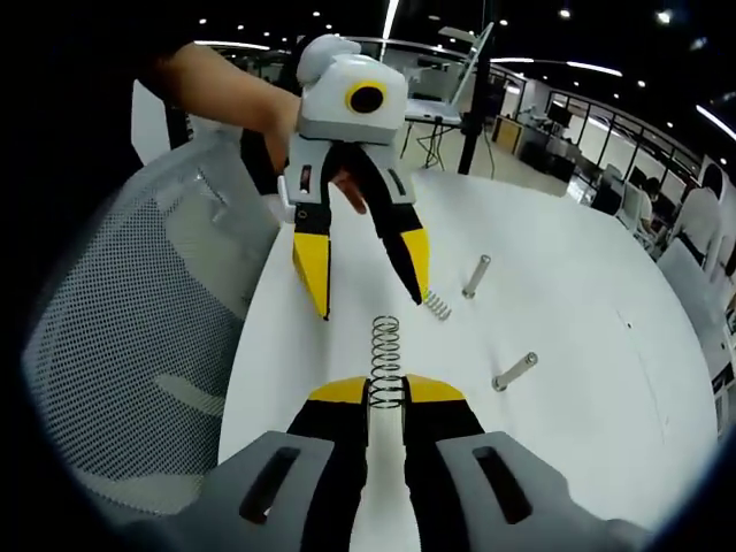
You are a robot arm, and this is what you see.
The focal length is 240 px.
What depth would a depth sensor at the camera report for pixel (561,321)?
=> About 25.6 cm from the camera.
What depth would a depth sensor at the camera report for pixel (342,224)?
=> About 35.8 cm from the camera.
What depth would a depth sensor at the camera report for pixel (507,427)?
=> About 16.4 cm from the camera.
